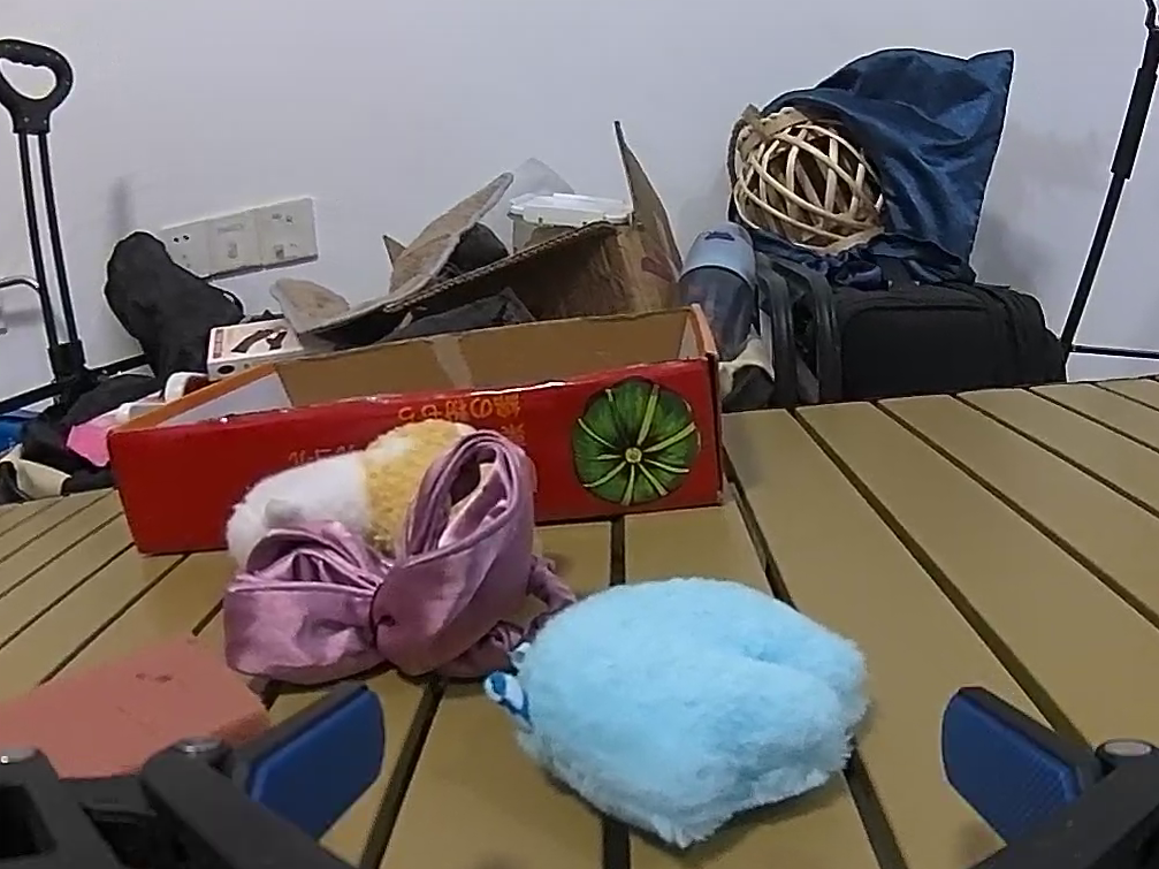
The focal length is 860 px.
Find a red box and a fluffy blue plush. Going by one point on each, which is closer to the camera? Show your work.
Red box: at (609, 401), depth ≈ 38.9 cm
Fluffy blue plush: at (679, 702), depth ≈ 18.5 cm
Depths: 18.5 < 38.9
Closer: fluffy blue plush
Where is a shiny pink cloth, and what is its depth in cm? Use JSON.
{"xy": [321, 608], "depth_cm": 26.2}
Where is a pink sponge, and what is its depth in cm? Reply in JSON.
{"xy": [98, 723], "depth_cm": 18.3}
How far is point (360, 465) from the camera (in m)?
0.347
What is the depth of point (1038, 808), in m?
0.098
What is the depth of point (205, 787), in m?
0.076
